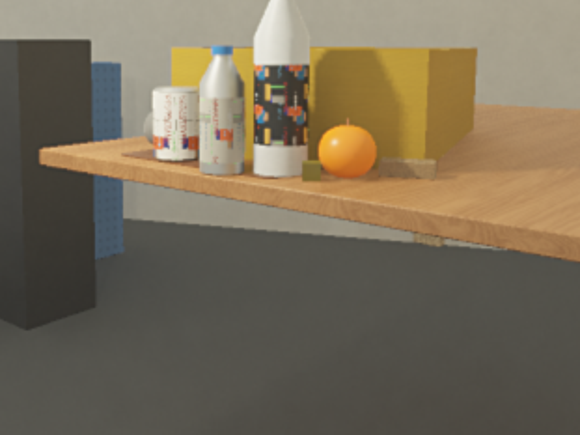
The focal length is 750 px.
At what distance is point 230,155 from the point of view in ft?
3.32

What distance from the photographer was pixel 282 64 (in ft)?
3.20

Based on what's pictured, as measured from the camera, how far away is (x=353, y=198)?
2.920 feet

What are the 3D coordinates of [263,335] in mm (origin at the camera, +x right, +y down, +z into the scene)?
(-100, 427, 2800)

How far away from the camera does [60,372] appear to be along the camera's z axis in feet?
7.97

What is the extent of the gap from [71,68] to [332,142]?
198.9 cm

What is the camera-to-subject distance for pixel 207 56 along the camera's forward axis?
1.13 m

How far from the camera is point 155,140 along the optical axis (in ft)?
3.66

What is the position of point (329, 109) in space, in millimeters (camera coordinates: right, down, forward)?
(57, -158, 1086)

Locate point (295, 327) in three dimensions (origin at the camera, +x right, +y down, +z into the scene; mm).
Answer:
(17, 410, 2883)

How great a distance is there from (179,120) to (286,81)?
19.7cm

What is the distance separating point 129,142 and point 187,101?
10.99 inches

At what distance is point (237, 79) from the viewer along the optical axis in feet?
3.28

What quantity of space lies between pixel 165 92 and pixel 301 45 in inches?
9.04

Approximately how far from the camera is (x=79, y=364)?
8.169 ft

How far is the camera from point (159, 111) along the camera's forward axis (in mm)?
1096

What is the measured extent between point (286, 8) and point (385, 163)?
250 millimetres
